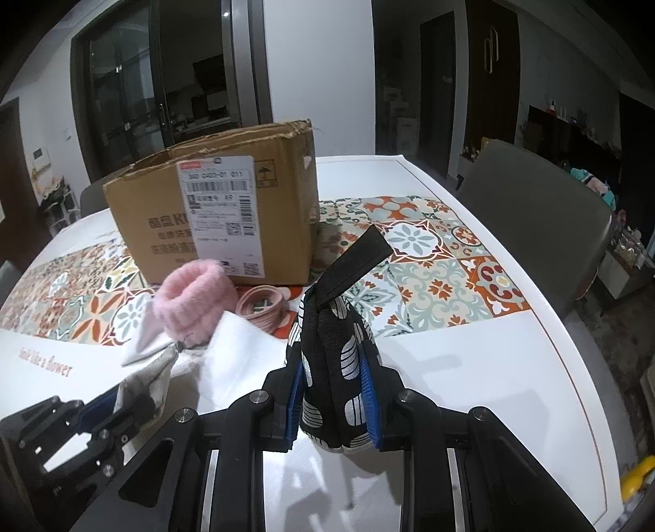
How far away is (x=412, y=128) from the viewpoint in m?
2.859

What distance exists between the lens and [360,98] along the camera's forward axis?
113.1 cm

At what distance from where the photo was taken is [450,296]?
24.1cm

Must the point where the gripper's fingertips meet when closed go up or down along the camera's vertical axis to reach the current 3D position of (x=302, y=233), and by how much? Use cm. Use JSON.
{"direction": "up", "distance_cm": 7.9}

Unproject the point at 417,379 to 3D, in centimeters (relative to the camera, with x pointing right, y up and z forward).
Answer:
(6.8, -7.6, 18.0)

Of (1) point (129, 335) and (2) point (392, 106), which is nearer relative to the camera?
(1) point (129, 335)

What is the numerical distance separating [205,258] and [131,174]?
0.123 m

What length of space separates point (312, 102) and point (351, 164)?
0.904 meters

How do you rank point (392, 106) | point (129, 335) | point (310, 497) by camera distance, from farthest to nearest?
point (392, 106), point (129, 335), point (310, 497)

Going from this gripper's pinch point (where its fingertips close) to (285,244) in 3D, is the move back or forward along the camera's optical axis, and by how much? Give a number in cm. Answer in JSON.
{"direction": "forward", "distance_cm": 9.5}

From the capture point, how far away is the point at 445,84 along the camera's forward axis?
195.5 cm

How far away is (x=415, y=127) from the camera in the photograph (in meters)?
2.839

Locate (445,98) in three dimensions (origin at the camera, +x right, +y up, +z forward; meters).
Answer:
(1.286, 2.069, 2.061)

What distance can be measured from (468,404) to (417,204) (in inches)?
13.25

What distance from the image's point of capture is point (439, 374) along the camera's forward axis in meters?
0.181

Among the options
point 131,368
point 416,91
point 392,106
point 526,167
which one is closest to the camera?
point 131,368

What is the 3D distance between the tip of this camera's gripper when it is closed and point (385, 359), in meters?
0.083

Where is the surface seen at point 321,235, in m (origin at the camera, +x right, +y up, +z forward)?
(-0.013, 0.063, 0.337)

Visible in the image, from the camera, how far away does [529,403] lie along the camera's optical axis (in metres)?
0.145

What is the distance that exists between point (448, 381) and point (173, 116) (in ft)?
14.159

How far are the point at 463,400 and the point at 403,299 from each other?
115 mm

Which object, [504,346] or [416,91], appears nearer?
[504,346]

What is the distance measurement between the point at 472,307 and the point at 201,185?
11.04 inches

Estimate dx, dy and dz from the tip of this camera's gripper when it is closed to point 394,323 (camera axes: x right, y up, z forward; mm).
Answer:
(56, -1, 93)

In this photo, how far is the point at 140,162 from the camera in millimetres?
237

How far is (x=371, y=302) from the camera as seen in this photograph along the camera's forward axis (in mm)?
242

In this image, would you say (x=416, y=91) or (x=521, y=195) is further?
(x=416, y=91)
